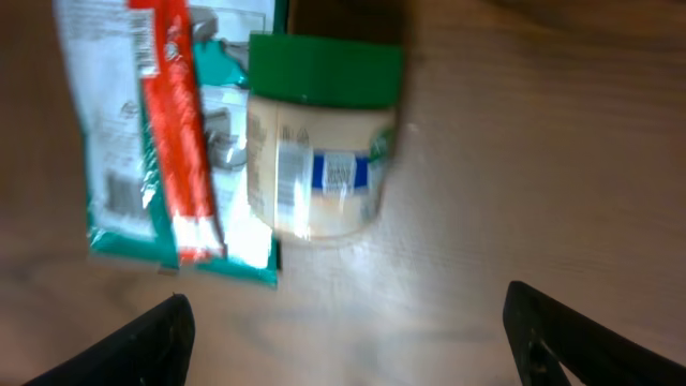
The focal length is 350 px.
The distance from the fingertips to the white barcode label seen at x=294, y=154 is 6.6 centimetres.
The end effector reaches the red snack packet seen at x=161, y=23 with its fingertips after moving 9.2 centimetres left, 7.6 centimetres up and 12.3 centimetres forward.
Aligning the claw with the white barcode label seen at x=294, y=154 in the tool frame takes 1.8 centimetres left and 2.8 centimetres up.
